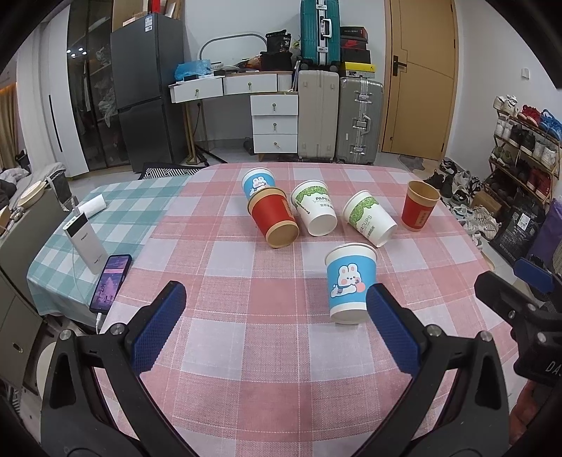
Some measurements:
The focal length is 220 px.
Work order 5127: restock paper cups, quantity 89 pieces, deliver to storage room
### Is the red cup located at <276, 221> farther from the camera than the surface at <134, 321>, or is it the other way around?
the red cup located at <276, 221>

### How far is the phone located at <111, 281> from me, looking through this camera in metres?
0.376 m

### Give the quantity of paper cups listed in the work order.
89 pieces

### What's the straight distance from the blue bunny cup located at <351, 283> over to the phone located at <111, 281> in metres?
0.490 m

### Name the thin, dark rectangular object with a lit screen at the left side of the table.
A phone

### Checking: how far is the blue bunny cup located at <351, 283> from my camera right now in metres?
0.227 m

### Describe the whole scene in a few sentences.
Several patterned cups, some upright and some lying down, are on a table with a checked cloth in a cluttered room. Black gripper fingers reach in from the bottom of the view. Behind the table are suitcases, drawers, a dark fridge, a wooden door and a rack of shoes.

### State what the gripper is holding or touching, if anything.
Nothing

